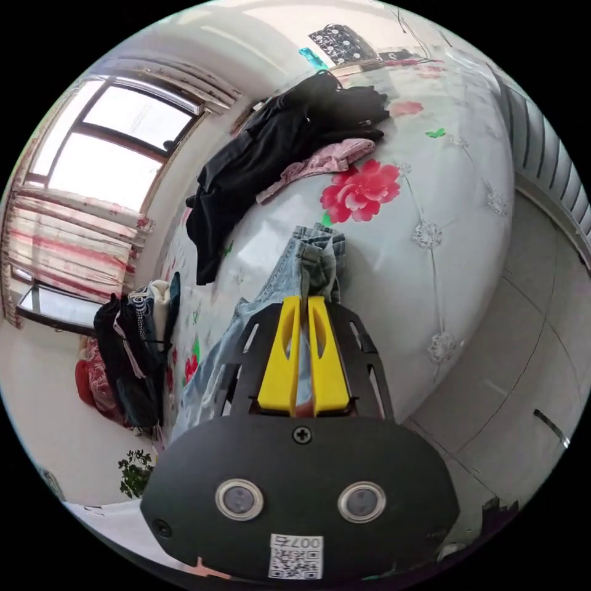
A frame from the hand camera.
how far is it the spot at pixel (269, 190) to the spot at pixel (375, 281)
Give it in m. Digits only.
0.328
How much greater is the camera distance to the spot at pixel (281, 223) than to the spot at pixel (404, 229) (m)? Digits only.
0.149
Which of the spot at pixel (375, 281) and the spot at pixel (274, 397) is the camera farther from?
spot at pixel (375, 281)
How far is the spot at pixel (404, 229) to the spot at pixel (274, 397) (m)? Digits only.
0.214
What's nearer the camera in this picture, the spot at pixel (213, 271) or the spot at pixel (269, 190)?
spot at pixel (269, 190)
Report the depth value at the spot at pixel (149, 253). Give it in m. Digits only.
1.438
